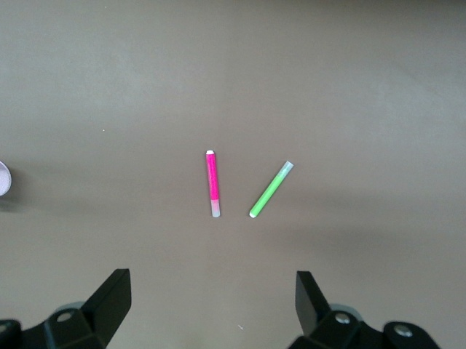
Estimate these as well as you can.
Input: Where does the green pen seen at (287, 167) sit laterally compared with the fingertips?
Output: right by 11.6 cm
Input: Looking at the image, is the pink pen seen at (209, 155) situated on the gripper's left or right?
Output: left
Input: My camera shows the green pen seen at (287, 167); should I move up or down in this frame to point straight at it?
Output: up
Input: What's the forward offset of the pink pen seen at (209, 155) from the fingertips along the tool axis?
Output: 39.0 cm
Input: The green pen seen at (287, 167): still ahead of the fingertips after they advance 80 cm in the direction they face?
Output: no
Input: In the hand cam, gripper up or down to aim squarely at the pink pen seen at (209, 155)?
Output: up
